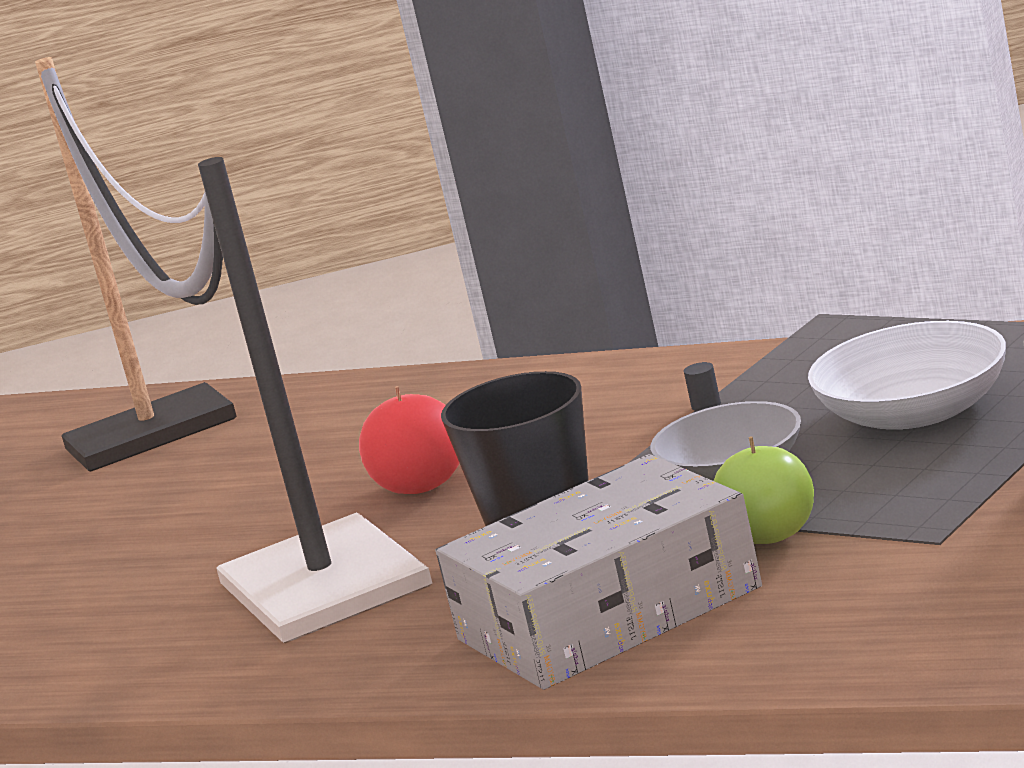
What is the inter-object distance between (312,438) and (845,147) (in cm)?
181.3

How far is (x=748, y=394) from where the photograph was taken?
200.8 cm

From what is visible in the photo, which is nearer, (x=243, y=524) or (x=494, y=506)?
(x=494, y=506)

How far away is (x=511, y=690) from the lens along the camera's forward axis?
1674 millimetres

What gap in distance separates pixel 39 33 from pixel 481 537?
12.086ft

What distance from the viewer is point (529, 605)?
5.403 ft

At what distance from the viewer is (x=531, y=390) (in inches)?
73.43

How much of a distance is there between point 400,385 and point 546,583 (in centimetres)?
55.3

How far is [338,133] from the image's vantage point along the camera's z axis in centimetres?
536.0

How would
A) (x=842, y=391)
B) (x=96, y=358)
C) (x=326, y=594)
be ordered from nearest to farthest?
(x=326, y=594), (x=842, y=391), (x=96, y=358)

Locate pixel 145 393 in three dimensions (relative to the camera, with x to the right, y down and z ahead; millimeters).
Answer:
(-276, 7, 2185)

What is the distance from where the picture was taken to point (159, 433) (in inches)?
85.40

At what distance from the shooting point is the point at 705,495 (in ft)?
5.621

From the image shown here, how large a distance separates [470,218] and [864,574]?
2187mm

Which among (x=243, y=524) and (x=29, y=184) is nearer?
(x=243, y=524)

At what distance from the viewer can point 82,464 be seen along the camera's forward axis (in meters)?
2.166

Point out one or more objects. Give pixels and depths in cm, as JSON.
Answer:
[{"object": "bowl", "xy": [725, 434], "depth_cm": 192.2}, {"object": "box", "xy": [599, 569], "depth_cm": 166.6}]

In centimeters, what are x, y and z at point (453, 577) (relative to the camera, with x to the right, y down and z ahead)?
(-3.5, 11.5, 172.0)
